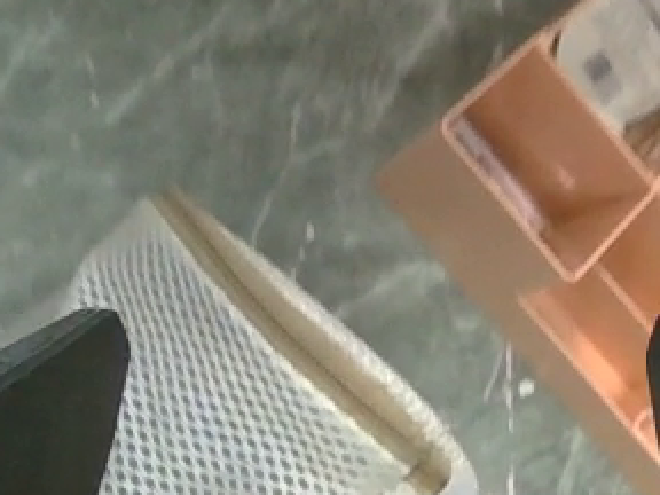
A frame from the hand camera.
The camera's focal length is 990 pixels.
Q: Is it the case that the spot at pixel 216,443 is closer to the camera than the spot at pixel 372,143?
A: yes
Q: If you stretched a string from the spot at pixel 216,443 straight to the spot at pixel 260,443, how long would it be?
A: ~1.3 centimetres
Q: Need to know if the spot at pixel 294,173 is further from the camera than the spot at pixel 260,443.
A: yes
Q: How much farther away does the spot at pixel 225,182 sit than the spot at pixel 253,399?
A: ~15.4 centimetres
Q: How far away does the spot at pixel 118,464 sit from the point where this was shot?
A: ~30.1 centimetres
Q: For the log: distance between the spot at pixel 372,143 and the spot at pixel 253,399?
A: ~20.7 centimetres
